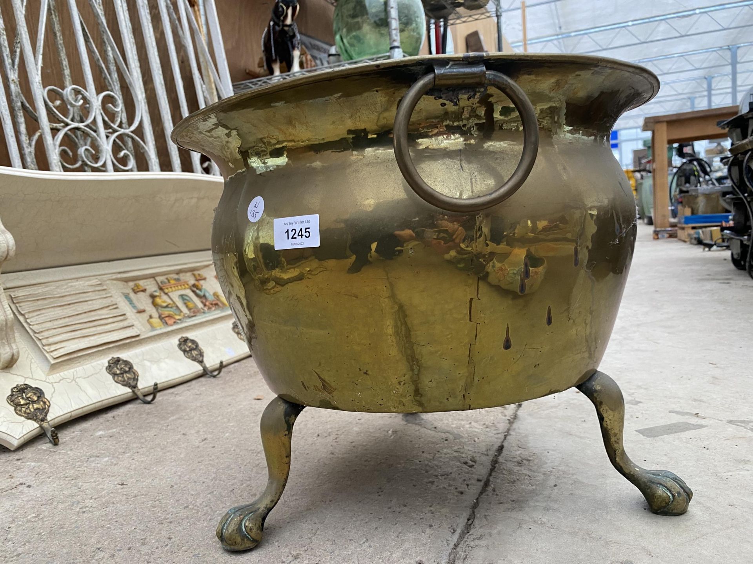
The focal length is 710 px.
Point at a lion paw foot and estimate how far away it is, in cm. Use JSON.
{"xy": [665, 492], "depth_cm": 80.3}
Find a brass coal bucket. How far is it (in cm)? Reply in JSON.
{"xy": [424, 242], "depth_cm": 69.4}
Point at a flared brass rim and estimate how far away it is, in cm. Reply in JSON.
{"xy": [407, 64], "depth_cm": 66.6}
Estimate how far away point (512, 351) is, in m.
0.735
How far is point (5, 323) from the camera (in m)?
1.131
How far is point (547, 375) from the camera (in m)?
0.763
